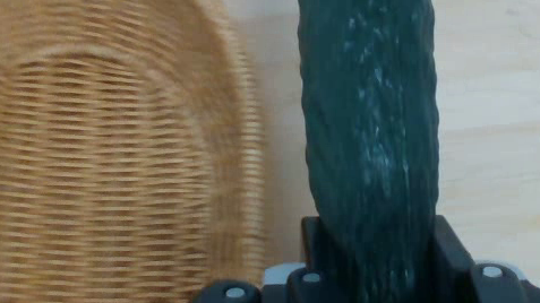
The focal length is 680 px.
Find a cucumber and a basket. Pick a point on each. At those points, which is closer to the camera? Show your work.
Cucumber: at (369, 110), depth ≈ 17.3 cm
Basket: at (96, 201), depth ≈ 34.5 cm
Depths: 17.3 < 34.5
Closer: cucumber
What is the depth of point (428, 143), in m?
0.176
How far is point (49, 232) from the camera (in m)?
0.346
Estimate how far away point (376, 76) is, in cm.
17.3
